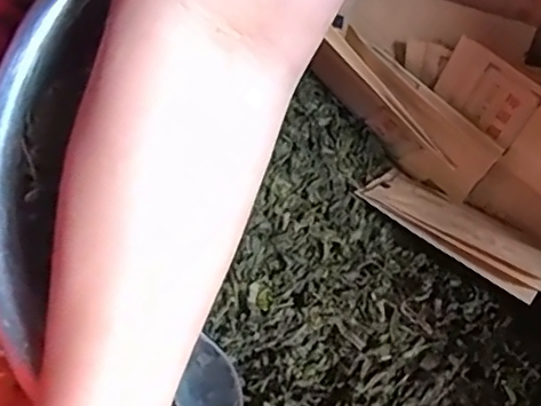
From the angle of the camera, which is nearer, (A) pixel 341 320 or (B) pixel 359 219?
(A) pixel 341 320

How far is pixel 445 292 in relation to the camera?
34.2 cm

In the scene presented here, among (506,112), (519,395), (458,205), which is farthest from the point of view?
(458,205)

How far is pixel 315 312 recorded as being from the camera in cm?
32.6

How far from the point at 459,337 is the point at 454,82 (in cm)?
13.3

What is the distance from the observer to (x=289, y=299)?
0.334 m

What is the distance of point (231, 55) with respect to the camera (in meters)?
0.255

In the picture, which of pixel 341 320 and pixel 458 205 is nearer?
pixel 341 320

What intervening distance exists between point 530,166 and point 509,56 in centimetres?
5.9

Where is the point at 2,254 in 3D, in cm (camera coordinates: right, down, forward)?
(-12.3, 2.4, 32.3)

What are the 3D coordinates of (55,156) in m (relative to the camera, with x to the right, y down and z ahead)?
(-0.104, -0.023, 0.339)

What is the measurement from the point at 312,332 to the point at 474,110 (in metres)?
0.144

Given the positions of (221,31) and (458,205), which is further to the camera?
(458,205)

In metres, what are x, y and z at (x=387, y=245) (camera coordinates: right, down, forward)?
(0.065, 0.023, 0.357)

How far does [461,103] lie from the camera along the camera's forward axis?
344 millimetres

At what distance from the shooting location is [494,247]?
0.340 metres

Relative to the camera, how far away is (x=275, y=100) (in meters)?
0.278

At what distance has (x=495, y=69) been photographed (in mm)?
321

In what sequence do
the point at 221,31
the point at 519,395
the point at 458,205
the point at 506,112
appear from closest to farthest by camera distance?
the point at 221,31, the point at 519,395, the point at 506,112, the point at 458,205

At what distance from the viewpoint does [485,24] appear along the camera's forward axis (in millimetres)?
333

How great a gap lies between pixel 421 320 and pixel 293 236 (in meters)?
0.078

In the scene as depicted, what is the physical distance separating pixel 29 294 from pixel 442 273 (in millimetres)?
208

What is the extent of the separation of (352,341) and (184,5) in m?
0.174
